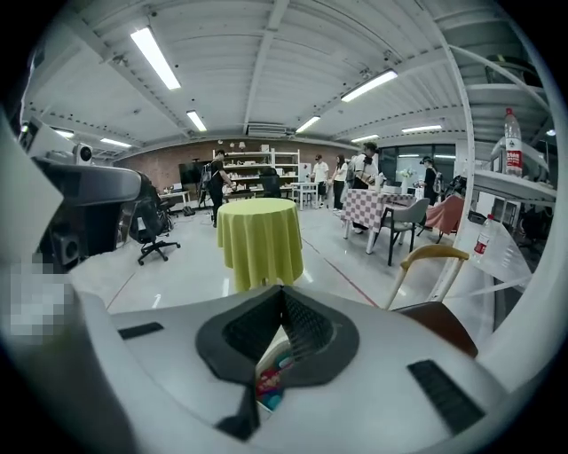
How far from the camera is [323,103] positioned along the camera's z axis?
8.556 ft

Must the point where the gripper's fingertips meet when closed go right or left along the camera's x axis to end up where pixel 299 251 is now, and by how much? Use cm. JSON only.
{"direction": "right", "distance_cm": 10.8}

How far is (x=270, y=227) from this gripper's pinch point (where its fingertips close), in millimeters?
708

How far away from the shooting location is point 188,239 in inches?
79.07

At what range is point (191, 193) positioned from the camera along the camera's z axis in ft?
13.27

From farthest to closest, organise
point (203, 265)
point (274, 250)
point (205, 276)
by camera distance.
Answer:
1. point (203, 265)
2. point (205, 276)
3. point (274, 250)

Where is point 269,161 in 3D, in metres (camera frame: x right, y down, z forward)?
(-0.599, -2.093, 4.430)

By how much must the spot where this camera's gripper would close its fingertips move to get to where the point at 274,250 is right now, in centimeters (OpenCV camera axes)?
(-7.0, 14.0, 75.6)

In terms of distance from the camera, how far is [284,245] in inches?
34.52

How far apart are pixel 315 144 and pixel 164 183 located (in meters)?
5.86

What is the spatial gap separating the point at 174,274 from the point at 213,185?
5.760ft

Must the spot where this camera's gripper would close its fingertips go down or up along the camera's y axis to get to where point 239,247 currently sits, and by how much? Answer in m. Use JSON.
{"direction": "down", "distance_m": 0.123}

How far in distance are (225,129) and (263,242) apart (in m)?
4.64

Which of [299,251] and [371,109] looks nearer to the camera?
[299,251]

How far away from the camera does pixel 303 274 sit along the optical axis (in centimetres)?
125.6

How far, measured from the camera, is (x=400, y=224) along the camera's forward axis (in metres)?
1.23

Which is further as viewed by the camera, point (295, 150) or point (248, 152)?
point (295, 150)

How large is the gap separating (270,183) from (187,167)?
3073 mm

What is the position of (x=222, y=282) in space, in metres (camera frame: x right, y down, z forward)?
(-0.612, 0.585, 1.134)

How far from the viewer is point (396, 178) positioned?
4.05 m

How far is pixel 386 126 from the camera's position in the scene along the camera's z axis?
308.3 cm

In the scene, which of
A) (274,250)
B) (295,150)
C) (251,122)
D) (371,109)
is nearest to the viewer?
(274,250)

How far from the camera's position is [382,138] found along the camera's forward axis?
408.8cm

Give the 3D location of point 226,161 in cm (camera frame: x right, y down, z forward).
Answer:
(-200.8, -200.5, 404.9)

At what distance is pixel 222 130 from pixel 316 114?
304.0cm

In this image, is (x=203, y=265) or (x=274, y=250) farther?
(x=203, y=265)

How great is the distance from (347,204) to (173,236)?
3.15m
